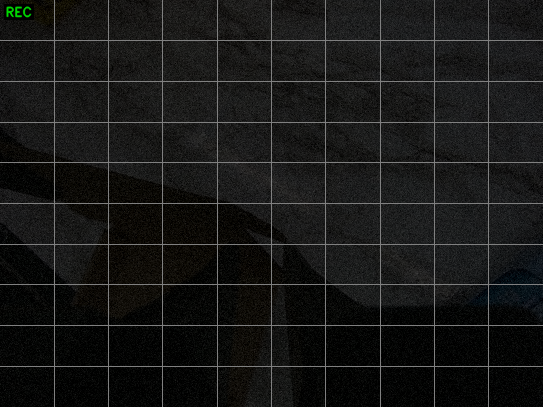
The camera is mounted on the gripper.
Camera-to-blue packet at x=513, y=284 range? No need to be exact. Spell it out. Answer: twenty-five centimetres
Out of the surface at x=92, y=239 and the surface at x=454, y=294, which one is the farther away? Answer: the surface at x=92, y=239
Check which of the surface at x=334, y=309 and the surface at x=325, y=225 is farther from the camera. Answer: the surface at x=325, y=225
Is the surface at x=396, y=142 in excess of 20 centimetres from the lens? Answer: yes
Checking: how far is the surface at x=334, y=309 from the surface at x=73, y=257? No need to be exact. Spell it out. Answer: thirty-five centimetres
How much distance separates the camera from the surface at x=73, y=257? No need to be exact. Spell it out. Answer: thirty-four centimetres
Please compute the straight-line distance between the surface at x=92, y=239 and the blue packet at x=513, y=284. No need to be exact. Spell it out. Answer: thirty-eight centimetres
